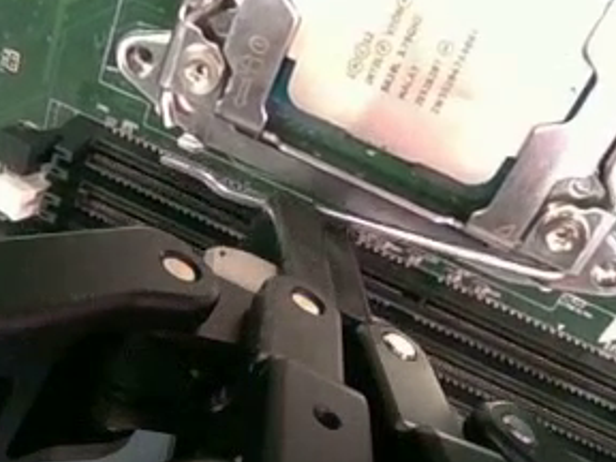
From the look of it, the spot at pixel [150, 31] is 15.8 centimeters from the camera.
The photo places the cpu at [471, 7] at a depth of 13.7 centimeters.
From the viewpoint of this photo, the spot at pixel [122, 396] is 10.6 centimeters away.
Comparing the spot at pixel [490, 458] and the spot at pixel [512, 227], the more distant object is the spot at pixel [512, 227].
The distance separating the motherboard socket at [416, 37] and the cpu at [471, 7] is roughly 1.0 centimeters.
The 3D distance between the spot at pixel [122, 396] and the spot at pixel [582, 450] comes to 10.7 centimeters.
